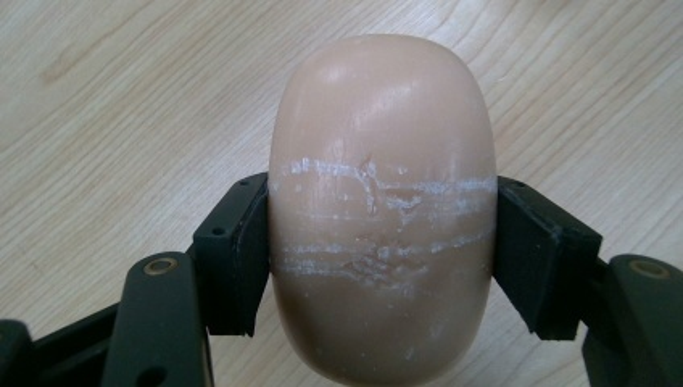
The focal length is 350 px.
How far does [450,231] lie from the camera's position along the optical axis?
0.072 metres

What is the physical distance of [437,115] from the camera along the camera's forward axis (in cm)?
7.4

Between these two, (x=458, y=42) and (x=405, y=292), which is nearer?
(x=405, y=292)

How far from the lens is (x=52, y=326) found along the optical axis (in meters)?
0.152

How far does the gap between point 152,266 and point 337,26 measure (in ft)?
0.378

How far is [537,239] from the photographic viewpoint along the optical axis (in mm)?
70

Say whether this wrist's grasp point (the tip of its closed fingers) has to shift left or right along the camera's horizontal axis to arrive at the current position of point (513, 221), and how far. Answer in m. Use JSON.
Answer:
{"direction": "right", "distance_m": 0.029}

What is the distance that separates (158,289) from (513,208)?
74 mm

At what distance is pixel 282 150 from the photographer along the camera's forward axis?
7.8 centimetres

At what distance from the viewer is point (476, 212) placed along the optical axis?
75 millimetres

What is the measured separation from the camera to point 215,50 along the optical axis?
0.475ft

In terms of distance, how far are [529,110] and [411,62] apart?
84mm

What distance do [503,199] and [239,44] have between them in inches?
4.71

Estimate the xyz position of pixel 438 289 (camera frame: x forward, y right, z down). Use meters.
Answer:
(0.074, 0.021, 0.020)

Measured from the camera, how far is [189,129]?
0.481 feet

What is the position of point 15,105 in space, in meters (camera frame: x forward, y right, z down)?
(0.152, -0.143, -0.039)

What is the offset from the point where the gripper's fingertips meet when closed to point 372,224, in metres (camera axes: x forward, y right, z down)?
(-0.042, -0.003, -0.001)

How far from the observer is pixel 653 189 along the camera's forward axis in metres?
0.135

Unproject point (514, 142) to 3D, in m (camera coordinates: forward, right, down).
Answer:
(0.139, 0.069, -0.020)

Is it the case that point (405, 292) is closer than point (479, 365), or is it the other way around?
point (405, 292)

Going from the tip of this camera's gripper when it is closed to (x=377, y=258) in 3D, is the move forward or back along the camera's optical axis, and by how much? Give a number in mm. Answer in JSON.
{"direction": "back", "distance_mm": 41}

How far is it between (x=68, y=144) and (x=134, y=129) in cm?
3.1

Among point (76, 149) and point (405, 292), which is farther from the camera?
point (76, 149)

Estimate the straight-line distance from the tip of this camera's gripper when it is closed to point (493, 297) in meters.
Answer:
0.068

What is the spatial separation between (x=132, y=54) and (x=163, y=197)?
6.2 cm
